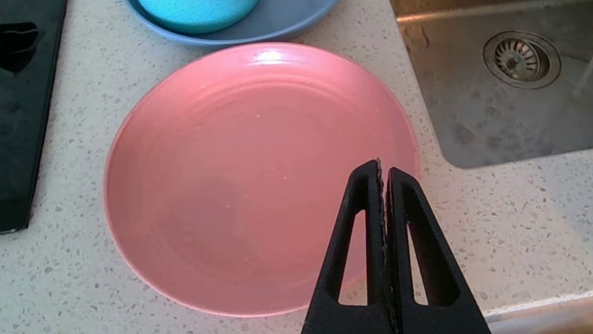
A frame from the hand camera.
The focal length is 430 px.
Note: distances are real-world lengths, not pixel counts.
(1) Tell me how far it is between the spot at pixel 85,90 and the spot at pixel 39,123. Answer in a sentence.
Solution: I'd say 42 millimetres.
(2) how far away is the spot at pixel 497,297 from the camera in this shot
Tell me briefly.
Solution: 253 millimetres from the camera.
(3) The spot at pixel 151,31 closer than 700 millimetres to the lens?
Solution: Yes
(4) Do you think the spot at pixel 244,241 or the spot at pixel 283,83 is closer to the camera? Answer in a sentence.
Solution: The spot at pixel 244,241 is closer to the camera.
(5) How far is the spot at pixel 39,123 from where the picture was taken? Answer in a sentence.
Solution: It's 344 millimetres away.
